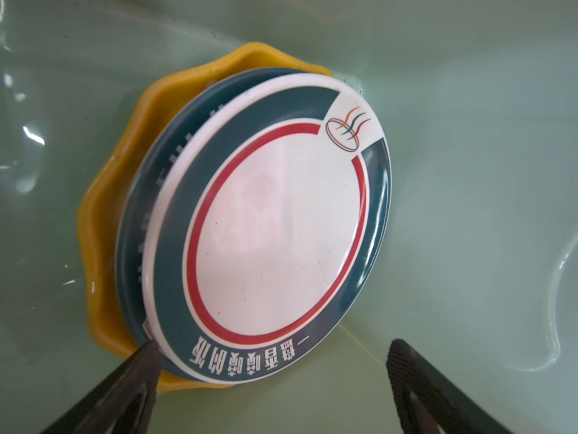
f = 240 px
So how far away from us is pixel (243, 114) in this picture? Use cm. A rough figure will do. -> 9 cm.
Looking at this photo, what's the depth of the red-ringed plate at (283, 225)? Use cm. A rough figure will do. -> 14 cm.
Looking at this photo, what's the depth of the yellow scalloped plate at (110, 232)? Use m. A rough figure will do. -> 0.09 m.
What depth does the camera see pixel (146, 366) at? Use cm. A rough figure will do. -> 8 cm.
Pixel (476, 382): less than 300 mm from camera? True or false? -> True.
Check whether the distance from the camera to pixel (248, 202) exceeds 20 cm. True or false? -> False.
